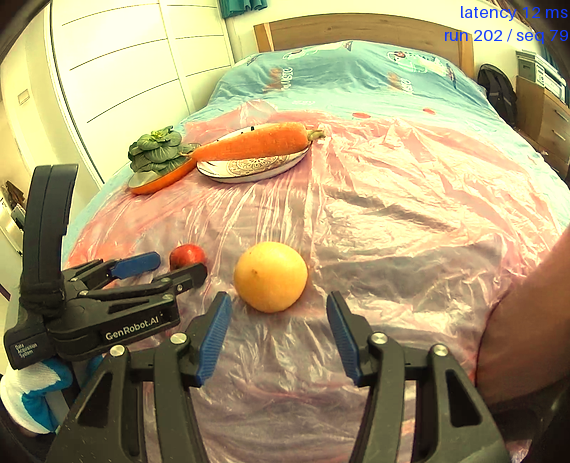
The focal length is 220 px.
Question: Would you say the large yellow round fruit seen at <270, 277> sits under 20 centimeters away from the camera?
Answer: Yep

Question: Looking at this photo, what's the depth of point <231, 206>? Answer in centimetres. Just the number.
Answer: 24.6

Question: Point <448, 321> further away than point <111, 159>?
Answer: Nope

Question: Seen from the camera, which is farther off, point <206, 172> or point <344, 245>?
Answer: point <206, 172>

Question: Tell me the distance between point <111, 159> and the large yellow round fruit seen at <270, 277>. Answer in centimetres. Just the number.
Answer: 104.6

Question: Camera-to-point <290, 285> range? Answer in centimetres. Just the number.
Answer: 14.5

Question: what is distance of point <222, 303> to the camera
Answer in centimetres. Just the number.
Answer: 10.6

